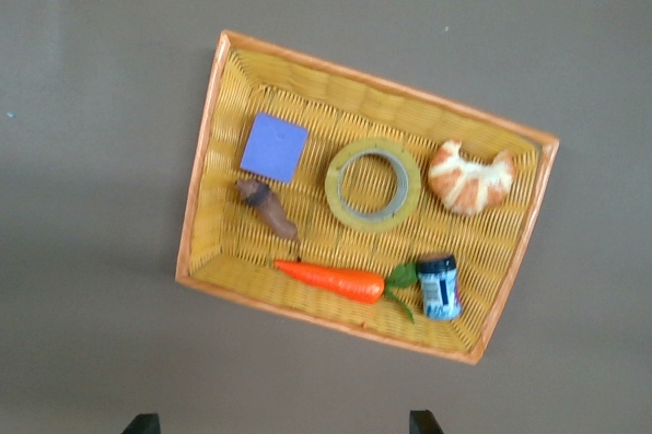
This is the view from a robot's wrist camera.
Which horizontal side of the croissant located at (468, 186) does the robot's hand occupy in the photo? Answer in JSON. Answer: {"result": "left"}
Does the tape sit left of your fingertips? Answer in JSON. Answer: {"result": false}
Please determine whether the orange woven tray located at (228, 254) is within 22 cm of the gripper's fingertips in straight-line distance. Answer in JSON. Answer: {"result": false}
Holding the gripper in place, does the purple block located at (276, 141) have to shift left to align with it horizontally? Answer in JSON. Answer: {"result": false}
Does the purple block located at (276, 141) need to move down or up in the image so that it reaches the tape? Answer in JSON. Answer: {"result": "down"}
